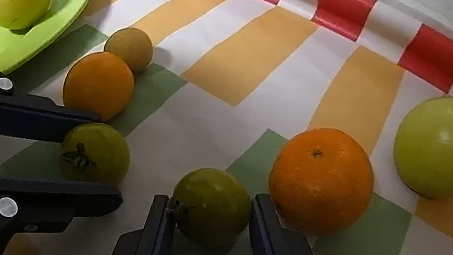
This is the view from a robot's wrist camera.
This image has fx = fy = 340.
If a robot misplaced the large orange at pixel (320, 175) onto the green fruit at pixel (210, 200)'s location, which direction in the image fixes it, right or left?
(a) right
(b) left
(a) right

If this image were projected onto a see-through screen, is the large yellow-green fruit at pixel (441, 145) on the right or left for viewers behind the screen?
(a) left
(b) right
(a) left

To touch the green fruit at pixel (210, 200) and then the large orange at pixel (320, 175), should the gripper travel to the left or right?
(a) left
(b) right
(b) right

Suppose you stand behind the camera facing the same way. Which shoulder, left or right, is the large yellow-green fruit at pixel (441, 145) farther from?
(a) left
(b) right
(a) left

